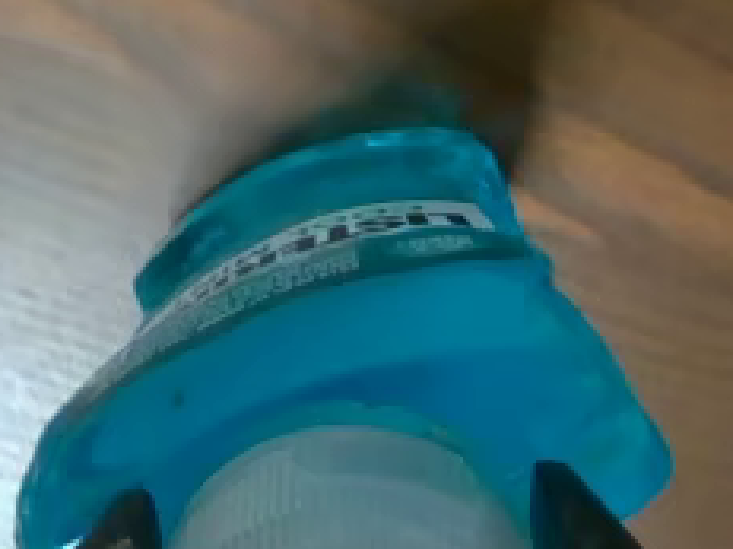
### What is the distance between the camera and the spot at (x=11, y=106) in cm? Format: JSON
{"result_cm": 22}

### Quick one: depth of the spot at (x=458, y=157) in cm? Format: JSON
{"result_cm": 19}

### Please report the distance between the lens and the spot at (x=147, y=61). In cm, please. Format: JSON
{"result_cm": 22}

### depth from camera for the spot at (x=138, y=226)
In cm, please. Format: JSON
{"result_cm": 23}

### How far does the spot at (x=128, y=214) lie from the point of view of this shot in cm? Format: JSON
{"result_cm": 23}

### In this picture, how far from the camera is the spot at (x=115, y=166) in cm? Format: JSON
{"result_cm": 23}

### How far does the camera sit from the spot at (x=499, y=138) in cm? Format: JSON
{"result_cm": 23}

